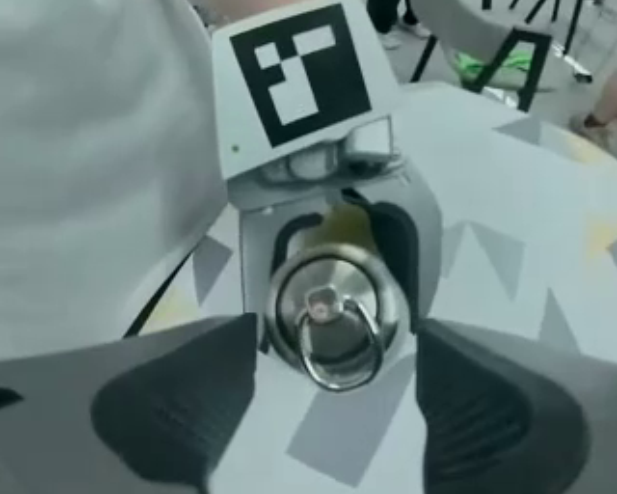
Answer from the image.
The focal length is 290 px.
Roughly how far is pixel (267, 188) from pixel (270, 149) in the actual scene? Use metres. A rough figure will do.
0.04 m
Can you see whether pixel (573, 41) or pixel (436, 238) is farther from the camera?
pixel (573, 41)
Checking: how far is pixel (457, 386) from my camera right now? Use metres. A rough figure will do.
0.08 m
Could you check if pixel (270, 149) is closer to the camera than 0.2 m?
yes
Camera distance of pixel (573, 109)? Use metres. A rough figure will do.
0.97 m
Please report the distance between the lens and pixel (267, 188). Use metres. A rough figure will do.
0.15 m
